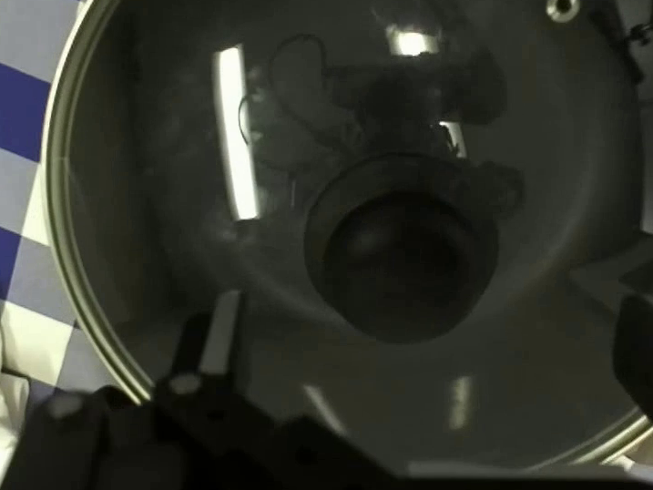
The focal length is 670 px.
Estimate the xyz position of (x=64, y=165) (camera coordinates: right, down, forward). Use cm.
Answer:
(-9.1, -2.8, 22.9)

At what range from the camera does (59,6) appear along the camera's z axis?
31.6 cm

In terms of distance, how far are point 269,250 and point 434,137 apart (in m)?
0.10

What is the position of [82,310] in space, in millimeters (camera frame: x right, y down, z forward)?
(-90, 24, 245)

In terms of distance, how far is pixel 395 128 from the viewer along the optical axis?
307mm

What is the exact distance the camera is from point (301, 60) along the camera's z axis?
0.980ft

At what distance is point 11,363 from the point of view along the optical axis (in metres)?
0.38

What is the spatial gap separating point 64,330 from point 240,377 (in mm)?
283

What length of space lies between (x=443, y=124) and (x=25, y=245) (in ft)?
0.76

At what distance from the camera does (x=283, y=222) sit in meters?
0.32

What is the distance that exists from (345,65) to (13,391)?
0.26m

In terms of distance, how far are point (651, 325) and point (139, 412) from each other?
0.354 feet

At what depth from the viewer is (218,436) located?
0.10 m

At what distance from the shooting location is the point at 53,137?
0.22 m

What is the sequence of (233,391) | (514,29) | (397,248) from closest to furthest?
1. (233,391)
2. (397,248)
3. (514,29)

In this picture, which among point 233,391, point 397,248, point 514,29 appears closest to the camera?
point 233,391

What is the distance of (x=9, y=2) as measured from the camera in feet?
1.04

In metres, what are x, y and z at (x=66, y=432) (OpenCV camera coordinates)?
(-0.039, 0.028, 0.099)

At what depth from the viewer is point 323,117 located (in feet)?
1.01

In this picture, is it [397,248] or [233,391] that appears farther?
[397,248]

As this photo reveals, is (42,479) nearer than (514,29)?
Yes

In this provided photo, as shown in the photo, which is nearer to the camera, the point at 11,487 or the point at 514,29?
the point at 11,487

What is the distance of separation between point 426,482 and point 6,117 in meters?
0.32
